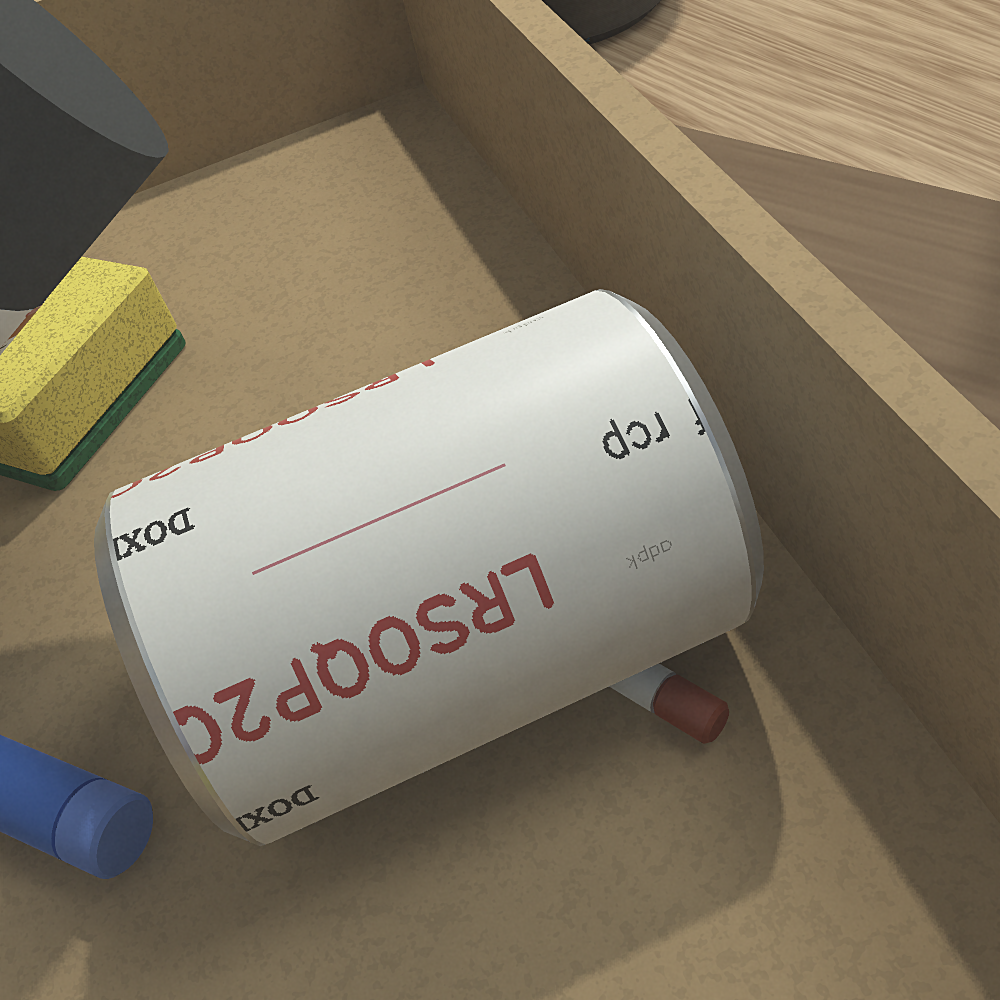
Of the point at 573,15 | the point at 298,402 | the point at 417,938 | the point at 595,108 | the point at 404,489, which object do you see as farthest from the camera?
the point at 573,15

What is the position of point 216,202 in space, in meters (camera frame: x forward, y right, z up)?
(0.387, -0.100, 0.105)

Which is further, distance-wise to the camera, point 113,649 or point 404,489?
point 113,649

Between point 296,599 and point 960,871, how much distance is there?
0.129 metres

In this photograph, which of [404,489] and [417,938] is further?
[417,938]

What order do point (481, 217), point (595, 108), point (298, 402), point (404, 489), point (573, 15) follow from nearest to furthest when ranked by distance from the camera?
point (404, 489) → point (595, 108) → point (298, 402) → point (481, 217) → point (573, 15)

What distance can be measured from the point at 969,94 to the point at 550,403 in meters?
0.244

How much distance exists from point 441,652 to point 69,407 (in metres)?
0.167

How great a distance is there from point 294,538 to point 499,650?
1.56 inches

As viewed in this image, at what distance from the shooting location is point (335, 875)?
0.220m

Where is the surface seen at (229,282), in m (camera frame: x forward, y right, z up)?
(0.356, -0.088, 0.070)

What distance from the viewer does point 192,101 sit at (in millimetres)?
386

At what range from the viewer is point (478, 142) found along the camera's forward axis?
1.216 feet

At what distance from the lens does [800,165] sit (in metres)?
0.345

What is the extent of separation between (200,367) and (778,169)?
0.190 m

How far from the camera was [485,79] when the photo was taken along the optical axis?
1.080 ft

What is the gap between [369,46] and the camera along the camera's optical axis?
1.302 feet

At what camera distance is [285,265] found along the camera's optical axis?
35.6cm

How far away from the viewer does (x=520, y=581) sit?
185 mm

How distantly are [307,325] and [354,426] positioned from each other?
148 millimetres

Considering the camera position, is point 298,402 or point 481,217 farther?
point 481,217

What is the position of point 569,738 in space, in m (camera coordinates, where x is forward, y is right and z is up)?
(0.230, 0.015, -0.050)

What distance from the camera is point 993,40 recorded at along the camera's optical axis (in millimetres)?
370
